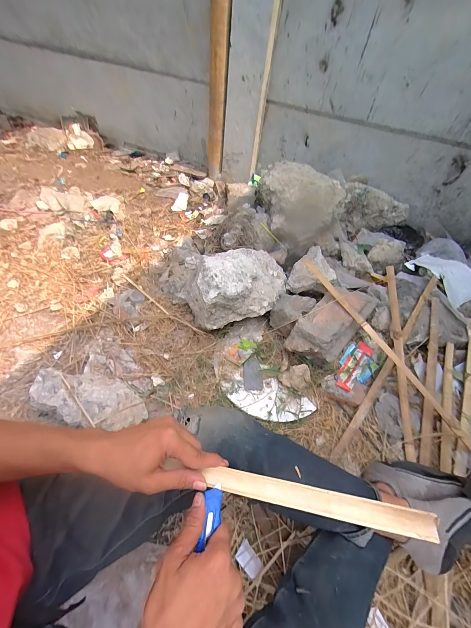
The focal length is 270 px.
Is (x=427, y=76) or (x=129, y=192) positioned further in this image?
(x=129, y=192)

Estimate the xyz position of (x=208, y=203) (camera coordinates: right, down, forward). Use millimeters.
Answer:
(-137, -567, 1369)

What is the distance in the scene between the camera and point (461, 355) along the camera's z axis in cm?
93.2

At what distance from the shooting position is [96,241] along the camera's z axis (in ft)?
3.67

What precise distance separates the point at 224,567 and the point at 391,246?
46.69 inches

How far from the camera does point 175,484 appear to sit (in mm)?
318

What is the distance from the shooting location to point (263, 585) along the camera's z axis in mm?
541

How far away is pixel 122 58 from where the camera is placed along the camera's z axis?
1.13m

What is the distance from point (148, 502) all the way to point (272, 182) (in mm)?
1147

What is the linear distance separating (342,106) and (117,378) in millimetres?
1378

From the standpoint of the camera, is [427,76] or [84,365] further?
[427,76]

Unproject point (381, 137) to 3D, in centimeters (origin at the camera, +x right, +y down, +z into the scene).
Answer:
(62.5, -75.4, 114.2)

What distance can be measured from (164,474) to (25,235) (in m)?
1.21

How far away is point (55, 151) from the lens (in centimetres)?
139.4

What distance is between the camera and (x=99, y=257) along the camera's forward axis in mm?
1085

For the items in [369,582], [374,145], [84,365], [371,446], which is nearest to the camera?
[369,582]

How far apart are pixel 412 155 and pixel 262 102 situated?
0.71m

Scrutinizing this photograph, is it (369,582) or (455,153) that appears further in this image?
(455,153)

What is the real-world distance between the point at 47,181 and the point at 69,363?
1.01m

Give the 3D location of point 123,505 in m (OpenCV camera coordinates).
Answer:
(-0.165, 0.281, 0.393)

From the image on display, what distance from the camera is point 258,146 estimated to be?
54.11 inches

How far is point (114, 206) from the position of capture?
1.27 metres

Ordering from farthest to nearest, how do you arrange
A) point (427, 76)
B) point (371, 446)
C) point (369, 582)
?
point (427, 76)
point (371, 446)
point (369, 582)
